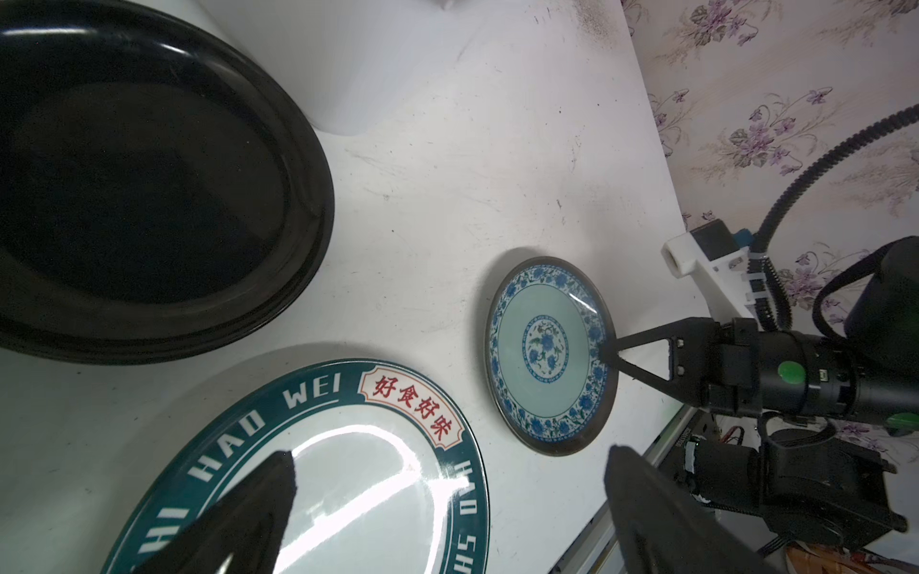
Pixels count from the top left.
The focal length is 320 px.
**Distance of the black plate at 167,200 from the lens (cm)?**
The camera is 15.0 centimetres from the black plate at 167,200.

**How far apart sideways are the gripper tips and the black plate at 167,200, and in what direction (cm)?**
13.1 centimetres left.

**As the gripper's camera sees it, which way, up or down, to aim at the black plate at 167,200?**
It has to go up to point at the black plate at 167,200.

